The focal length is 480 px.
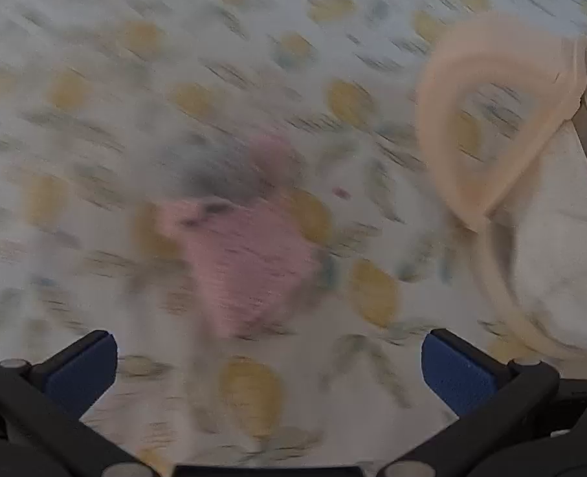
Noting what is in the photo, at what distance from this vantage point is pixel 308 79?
33.5cm

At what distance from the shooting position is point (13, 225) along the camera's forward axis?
0.912 feet

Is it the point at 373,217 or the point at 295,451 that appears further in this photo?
the point at 373,217

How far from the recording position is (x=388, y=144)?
318mm

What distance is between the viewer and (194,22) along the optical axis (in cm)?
35.8

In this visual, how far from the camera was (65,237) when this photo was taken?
0.277m

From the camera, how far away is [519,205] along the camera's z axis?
239 millimetres

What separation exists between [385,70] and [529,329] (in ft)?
0.691

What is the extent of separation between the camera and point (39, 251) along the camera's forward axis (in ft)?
0.892

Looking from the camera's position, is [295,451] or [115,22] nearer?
[295,451]

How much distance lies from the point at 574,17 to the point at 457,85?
327 millimetres

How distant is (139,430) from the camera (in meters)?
0.237

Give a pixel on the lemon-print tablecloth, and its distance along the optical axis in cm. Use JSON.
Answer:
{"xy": [11, 174], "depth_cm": 29.3}

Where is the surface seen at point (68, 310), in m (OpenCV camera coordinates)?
(-0.130, 0.043, 0.259)

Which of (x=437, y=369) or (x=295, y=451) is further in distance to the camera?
(x=295, y=451)

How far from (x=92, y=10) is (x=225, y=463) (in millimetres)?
370

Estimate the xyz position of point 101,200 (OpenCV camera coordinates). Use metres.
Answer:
(-0.120, -0.023, 0.287)
